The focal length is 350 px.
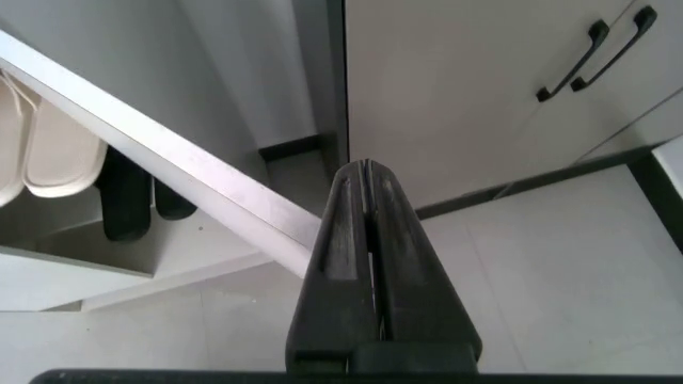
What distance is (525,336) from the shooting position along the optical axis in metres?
0.99

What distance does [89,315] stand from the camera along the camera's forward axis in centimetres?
100.7

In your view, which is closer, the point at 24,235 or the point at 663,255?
the point at 24,235

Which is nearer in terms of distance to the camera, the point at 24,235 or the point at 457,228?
the point at 24,235

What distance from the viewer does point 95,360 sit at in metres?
0.97

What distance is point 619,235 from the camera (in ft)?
3.46

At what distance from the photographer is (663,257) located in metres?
1.04

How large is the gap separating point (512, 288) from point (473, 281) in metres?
0.12

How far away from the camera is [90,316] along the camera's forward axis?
1006 millimetres

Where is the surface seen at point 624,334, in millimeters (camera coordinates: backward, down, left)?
(-985, 412, -811)

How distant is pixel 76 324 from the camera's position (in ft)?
3.28

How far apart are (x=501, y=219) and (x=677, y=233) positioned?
52.9 centimetres

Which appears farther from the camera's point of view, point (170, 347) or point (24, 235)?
point (170, 347)

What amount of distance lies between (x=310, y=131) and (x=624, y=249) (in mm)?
1014

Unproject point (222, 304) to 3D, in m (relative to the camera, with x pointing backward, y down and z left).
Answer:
(-1.008, 0.332, 0.341)

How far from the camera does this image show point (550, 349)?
0.98 meters

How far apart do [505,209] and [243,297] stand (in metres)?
0.84

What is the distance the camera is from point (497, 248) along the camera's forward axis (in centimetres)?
105.3

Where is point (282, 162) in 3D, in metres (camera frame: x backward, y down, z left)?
(-1.158, -0.091, 0.192)

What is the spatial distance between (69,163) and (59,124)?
0.167ft

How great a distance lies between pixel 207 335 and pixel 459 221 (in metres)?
0.81
